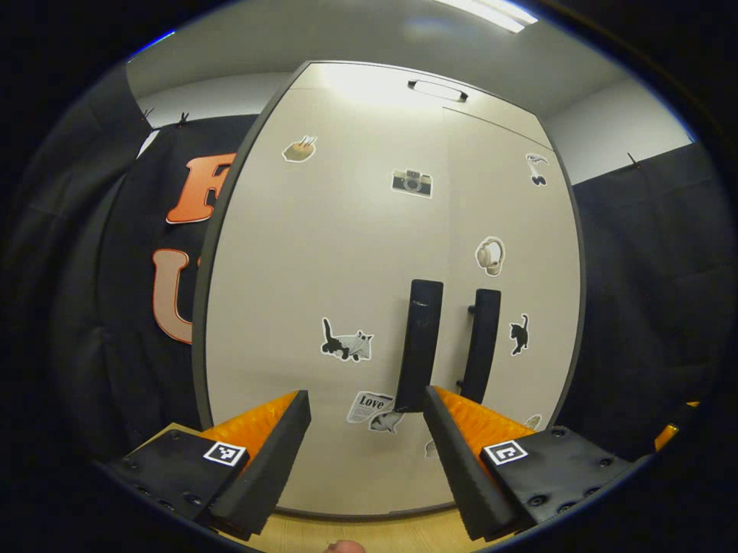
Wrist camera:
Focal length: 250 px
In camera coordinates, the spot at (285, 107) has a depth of 28.3 centimetres.
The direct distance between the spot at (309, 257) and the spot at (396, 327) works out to 12.3 centimetres.
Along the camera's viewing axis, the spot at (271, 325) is 23.4 centimetres out.
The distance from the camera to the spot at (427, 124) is 30.7 centimetres.
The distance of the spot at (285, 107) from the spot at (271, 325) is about 36.3 centimetres.
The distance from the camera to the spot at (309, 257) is 25.1 centimetres.
